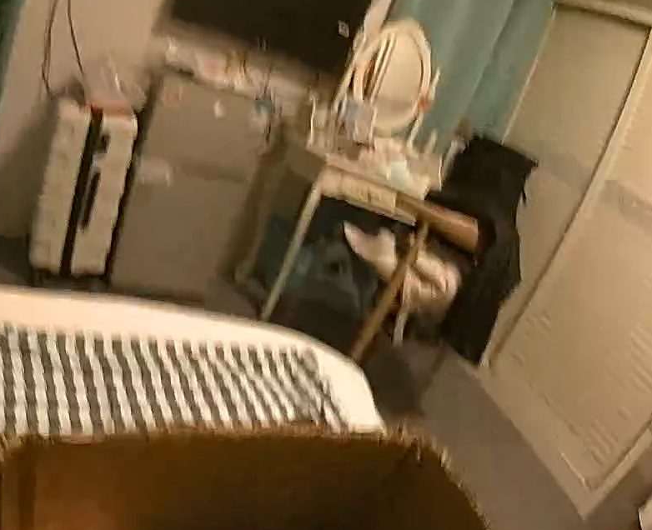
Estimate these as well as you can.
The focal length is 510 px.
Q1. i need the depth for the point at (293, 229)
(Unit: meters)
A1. 1.969 meters.

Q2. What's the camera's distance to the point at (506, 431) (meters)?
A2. 2.105 meters.

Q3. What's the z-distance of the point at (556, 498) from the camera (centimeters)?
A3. 179.9 centimeters.

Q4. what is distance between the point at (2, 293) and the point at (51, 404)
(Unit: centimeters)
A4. 17.6 centimeters.

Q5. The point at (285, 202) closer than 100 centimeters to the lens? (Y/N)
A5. N.

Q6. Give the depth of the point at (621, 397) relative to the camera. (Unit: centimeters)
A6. 179.0 centimeters.

